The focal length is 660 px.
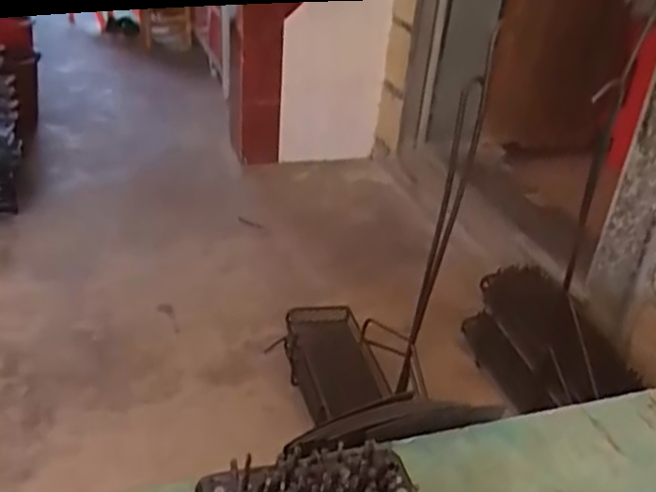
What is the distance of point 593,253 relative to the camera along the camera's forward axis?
5.185 ft

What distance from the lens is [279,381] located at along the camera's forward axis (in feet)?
4.911

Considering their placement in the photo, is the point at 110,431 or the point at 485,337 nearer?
the point at 110,431

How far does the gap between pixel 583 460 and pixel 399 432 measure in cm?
17.1

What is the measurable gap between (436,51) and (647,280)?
4.487ft

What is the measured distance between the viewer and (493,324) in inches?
62.25

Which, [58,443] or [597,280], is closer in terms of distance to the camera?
[58,443]

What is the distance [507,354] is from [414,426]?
37.21 inches

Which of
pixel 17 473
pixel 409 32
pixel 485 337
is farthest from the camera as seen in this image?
pixel 409 32

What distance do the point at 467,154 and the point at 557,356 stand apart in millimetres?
530

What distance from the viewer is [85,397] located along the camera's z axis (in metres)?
1.444

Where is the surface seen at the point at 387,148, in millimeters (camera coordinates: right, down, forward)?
(243, -396, 2701)

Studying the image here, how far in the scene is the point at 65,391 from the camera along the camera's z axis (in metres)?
1.503

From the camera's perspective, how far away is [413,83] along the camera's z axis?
8.523 ft

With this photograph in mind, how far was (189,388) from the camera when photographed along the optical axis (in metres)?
1.485

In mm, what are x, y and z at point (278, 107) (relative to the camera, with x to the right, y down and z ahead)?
(-211, -593, 2834)

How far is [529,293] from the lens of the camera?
1.531m

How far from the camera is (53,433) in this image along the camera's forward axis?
1.319 m

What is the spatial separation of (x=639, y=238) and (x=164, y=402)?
1095 mm

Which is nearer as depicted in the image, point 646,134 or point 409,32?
point 646,134

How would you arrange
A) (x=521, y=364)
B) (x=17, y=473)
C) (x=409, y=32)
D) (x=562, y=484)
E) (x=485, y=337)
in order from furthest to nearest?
(x=409, y=32)
(x=485, y=337)
(x=521, y=364)
(x=17, y=473)
(x=562, y=484)

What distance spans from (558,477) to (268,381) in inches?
37.96

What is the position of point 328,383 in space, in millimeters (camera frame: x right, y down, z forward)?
(1, 323, 1554)
